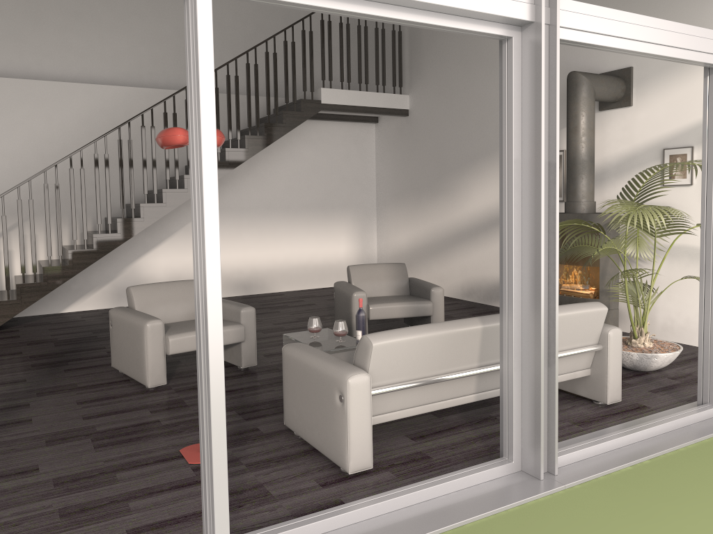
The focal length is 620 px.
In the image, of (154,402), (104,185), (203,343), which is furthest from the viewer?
(104,185)

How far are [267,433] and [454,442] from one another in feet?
3.67

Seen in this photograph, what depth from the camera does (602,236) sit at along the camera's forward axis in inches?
227

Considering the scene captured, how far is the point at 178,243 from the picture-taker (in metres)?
8.81

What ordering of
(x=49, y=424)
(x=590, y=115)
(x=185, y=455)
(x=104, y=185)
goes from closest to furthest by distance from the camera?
(x=185, y=455)
(x=49, y=424)
(x=590, y=115)
(x=104, y=185)

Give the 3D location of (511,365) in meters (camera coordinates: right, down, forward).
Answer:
(0.77, 0.61, 3.06)

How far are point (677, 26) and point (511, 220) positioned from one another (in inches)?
61.6

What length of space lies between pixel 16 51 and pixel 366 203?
5.57 metres

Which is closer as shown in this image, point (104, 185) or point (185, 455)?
point (185, 455)

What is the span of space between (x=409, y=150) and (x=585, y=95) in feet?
12.7

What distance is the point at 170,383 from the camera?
15.8 feet

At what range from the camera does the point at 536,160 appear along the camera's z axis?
293 centimetres

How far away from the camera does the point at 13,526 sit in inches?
107

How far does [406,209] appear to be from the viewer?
31.6 feet

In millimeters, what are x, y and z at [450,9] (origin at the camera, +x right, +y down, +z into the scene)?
(410, -1017, 2679)

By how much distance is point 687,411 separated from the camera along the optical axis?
3.77 m

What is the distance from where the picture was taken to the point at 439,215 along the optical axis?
352 inches

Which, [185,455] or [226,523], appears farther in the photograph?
[185,455]

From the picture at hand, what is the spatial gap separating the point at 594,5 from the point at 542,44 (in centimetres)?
49

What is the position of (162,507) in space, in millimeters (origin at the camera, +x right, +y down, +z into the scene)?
(-894, 1222, 2843)

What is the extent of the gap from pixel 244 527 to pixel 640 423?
2464 millimetres

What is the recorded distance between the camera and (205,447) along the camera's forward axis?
2.29m
